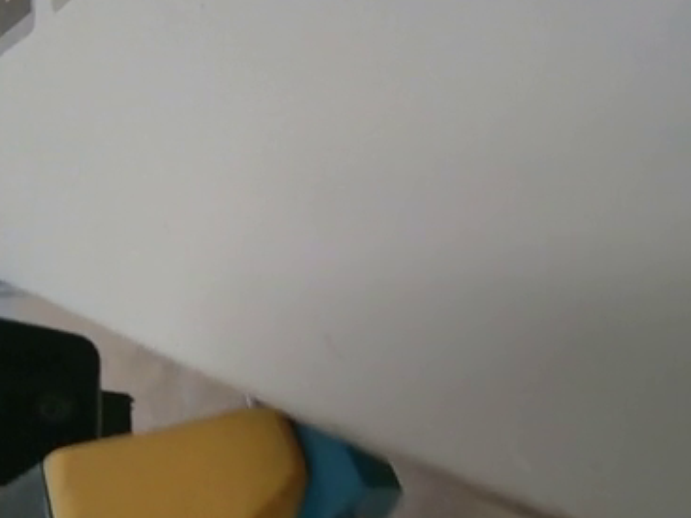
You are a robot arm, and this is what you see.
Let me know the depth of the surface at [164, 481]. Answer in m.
That's 0.106 m.
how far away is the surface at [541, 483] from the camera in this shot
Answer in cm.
Roughly 7.5 cm from the viewpoint.
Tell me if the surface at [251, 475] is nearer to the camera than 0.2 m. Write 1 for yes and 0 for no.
1
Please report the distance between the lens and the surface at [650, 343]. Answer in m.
0.066 m.
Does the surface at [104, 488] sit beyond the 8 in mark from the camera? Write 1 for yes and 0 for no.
0
